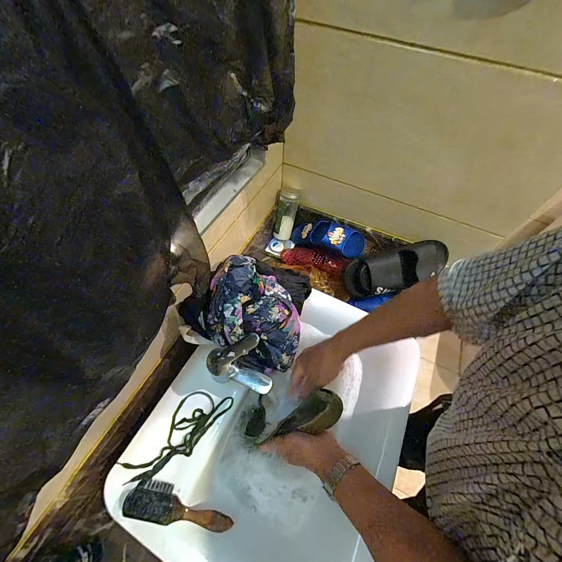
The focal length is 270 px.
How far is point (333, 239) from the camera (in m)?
0.738
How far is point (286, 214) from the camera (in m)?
0.796
